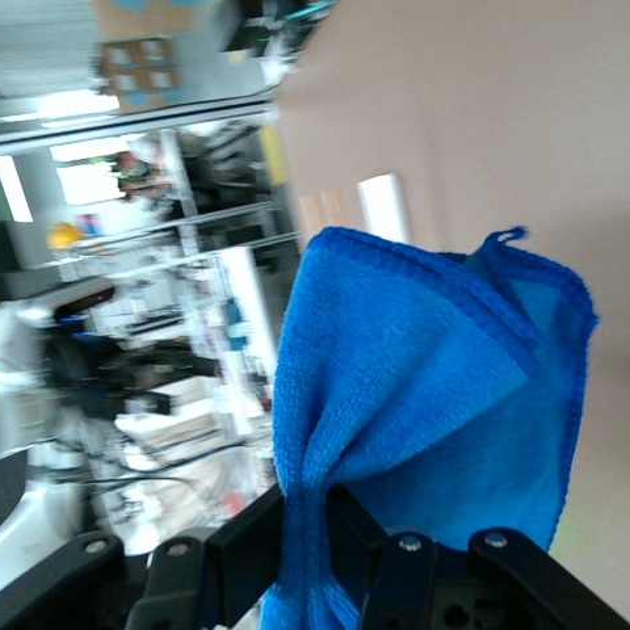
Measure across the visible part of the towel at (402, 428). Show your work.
True size ~ 8.9 cm
Endpoints: (273, 421), (576, 439)
Apparent size = sqrt((576 - 273)**2 + (439 - 421)**2) = 304 px
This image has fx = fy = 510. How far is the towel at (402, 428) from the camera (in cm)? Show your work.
Depth = focal length * true size / apparent size = 510 * 8.9 / 304 = 14.9 cm
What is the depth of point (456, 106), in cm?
67.1
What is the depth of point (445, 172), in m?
0.73
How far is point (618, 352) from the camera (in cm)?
53.5
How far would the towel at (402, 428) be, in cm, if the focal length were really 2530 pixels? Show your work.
Depth = focal length * true size / apparent size = 2530 * 8.9 / 304 = 74.1 cm
